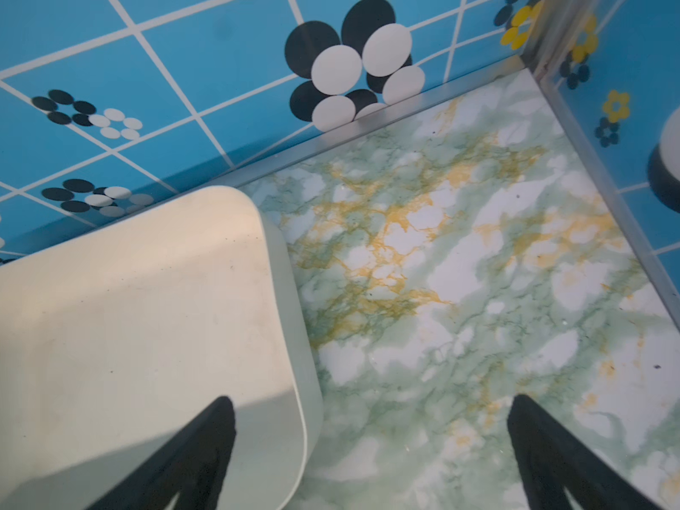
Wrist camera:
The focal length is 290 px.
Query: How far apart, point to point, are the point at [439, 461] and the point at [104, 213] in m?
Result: 0.478 m
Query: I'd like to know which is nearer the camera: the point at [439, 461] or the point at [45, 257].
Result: The point at [439, 461]
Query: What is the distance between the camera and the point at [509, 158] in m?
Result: 0.302 m
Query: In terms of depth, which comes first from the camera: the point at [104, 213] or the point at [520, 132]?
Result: The point at [520, 132]
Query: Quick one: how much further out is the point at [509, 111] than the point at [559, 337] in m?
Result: 0.054 m
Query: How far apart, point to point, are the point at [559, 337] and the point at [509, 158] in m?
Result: 0.181 m
